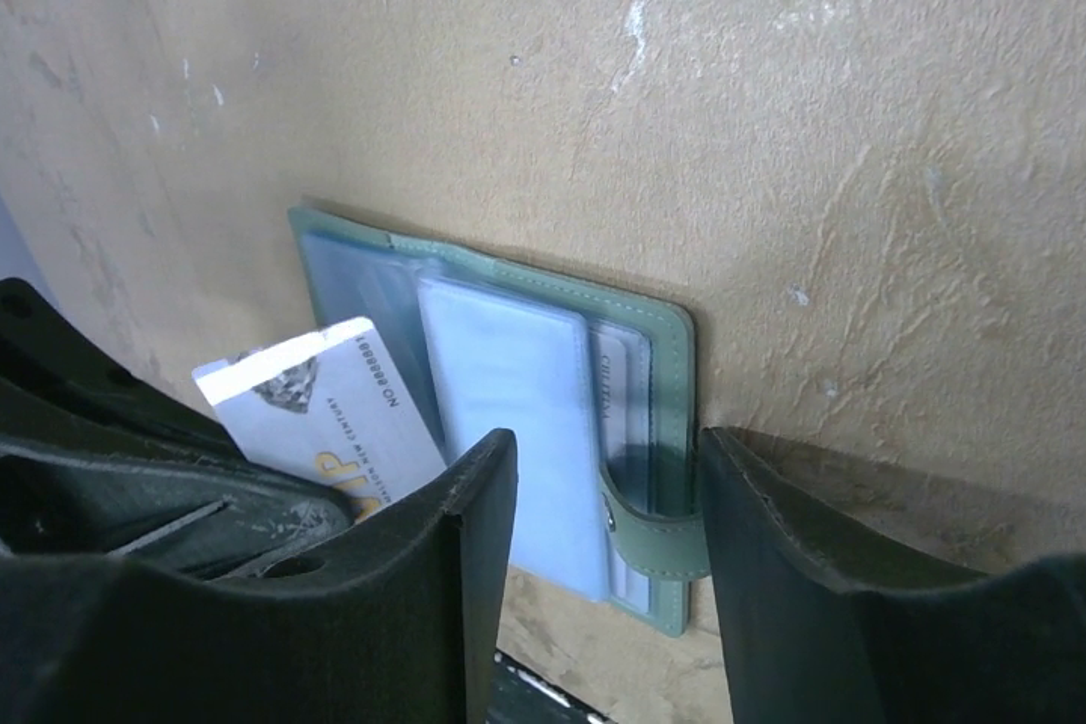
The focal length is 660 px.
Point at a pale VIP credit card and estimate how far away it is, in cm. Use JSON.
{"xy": [311, 400], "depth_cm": 18.1}
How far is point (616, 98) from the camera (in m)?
0.130
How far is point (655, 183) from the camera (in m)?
0.132
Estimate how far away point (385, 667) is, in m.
0.064
